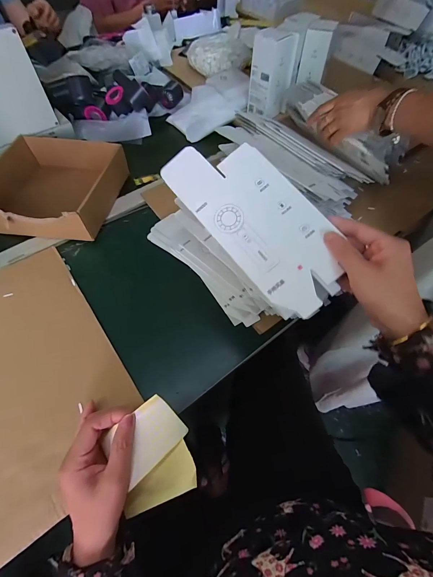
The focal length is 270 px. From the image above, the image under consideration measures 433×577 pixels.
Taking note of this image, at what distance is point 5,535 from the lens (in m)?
0.326

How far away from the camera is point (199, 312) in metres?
0.599

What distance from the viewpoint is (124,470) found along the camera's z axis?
305 mm

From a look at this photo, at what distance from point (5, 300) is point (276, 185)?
47.6 centimetres

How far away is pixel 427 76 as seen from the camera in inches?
35.61

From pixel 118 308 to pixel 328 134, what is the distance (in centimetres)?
54.5

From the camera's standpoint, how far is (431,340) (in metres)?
0.265

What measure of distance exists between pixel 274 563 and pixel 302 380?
1.377 ft

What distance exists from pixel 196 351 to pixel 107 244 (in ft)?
0.937

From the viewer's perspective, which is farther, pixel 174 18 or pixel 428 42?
pixel 174 18

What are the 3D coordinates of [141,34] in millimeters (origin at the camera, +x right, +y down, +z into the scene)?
(-236, -805, 868)

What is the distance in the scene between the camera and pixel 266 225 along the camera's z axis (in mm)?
352

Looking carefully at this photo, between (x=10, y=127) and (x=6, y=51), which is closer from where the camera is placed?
(x=6, y=51)

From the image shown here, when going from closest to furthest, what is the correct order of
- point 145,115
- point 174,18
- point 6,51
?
point 6,51 < point 145,115 < point 174,18

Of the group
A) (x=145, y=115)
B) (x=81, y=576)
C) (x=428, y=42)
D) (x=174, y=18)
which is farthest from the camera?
(x=174, y=18)

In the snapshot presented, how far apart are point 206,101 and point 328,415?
116.9cm

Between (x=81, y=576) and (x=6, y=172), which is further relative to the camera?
(x=6, y=172)

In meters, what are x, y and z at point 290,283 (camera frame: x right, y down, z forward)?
(0.090, -0.006, 0.335)

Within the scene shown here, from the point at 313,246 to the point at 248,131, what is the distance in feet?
1.351

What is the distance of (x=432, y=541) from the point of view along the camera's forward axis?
0.704 ft

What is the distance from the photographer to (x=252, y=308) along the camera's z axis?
46.5 centimetres

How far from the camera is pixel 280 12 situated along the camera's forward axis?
115.1 centimetres

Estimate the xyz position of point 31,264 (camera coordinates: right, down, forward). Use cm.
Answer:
(-34.7, -4.5, 51.5)
